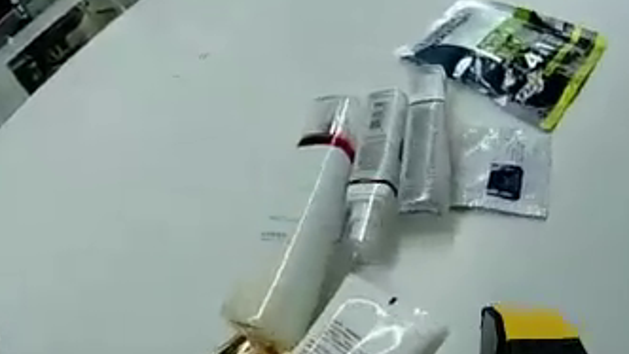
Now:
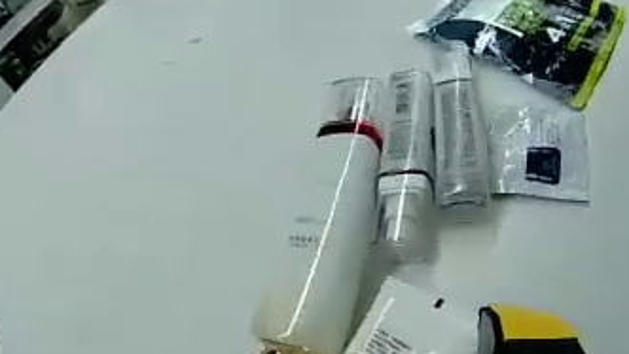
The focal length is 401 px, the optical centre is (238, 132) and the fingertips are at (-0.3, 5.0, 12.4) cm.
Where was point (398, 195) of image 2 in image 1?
[365, 202]
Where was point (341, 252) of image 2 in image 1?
[309, 249]
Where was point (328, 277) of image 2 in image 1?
[296, 271]
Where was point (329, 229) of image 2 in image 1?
[299, 229]
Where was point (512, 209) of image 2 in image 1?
[470, 220]
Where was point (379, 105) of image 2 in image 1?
[356, 120]
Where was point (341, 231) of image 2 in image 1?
[310, 231]
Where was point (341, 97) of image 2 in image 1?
[324, 112]
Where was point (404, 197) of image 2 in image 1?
[371, 204]
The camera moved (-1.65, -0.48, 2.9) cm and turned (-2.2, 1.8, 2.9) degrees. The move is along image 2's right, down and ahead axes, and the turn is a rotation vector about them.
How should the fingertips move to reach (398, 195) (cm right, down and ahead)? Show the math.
In image 1: (365, 202)
Lens distortion: too large to triangulate
Depth by eye ≈ 19.1 cm
Right of the camera ≈ 8.2 cm
Down from the camera ≈ 3.2 cm
Offset = (right, down, depth) - fingertips = (8.2, 3.2, 19.1) - (-0.3, 5.0, 12.4) = (8.5, -1.8, 6.7) cm
If I closed now, would that point be between the fingertips? no
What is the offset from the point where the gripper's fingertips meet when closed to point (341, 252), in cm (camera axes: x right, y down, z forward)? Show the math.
In image 1: (309, 249)
Lens distortion: too large to triangulate
Depth by eye ≈ 17.8 cm
Right of the camera ≈ 4.9 cm
Down from the camera ≈ 5.7 cm
Offset = (right, down, depth) - fingertips = (4.9, 5.7, 17.8) - (-0.3, 5.0, 12.4) = (5.2, 0.7, 5.4) cm
If I closed now, would that point be between the fingertips? no
